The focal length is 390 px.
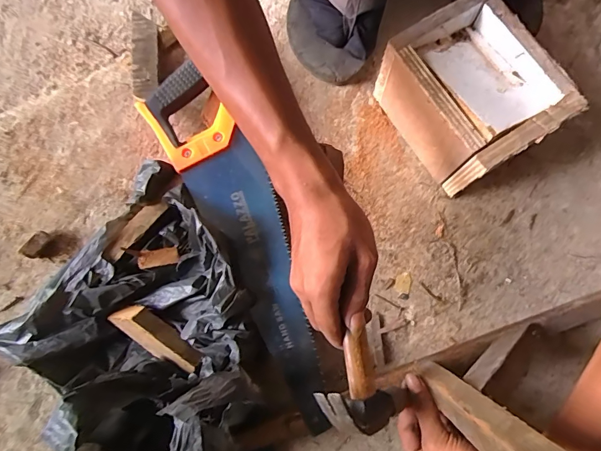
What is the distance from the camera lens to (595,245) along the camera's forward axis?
0.446 metres

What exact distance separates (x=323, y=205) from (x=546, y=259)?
0.300m

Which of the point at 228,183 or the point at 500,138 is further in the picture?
the point at 228,183

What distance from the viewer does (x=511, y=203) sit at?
45.9 cm

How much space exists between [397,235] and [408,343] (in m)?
0.121

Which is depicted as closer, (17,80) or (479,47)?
(479,47)

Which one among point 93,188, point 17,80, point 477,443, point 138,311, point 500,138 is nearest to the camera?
point 477,443

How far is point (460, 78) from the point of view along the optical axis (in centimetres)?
38.6

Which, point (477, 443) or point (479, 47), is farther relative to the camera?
point (479, 47)

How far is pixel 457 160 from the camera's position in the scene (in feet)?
1.306

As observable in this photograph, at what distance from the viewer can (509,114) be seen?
1.229 feet

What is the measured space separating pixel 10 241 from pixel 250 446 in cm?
35.7

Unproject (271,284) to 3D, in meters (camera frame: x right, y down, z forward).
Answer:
(-0.030, 0.061, 0.410)

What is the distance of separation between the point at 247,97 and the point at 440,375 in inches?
10.98

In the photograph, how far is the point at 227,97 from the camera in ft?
1.002

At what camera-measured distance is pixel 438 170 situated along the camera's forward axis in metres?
0.447

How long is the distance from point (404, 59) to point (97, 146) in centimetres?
37.0

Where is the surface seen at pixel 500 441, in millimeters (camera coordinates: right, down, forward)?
(106, 114, 208)

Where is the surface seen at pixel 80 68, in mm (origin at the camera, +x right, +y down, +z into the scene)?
(-303, -215, 541)

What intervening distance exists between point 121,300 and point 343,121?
32.5 cm

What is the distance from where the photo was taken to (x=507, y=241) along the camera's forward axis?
1.475 feet

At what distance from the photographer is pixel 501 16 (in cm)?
39.1

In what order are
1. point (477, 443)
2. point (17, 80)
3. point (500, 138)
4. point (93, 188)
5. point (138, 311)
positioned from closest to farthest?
1. point (477, 443)
2. point (500, 138)
3. point (138, 311)
4. point (93, 188)
5. point (17, 80)
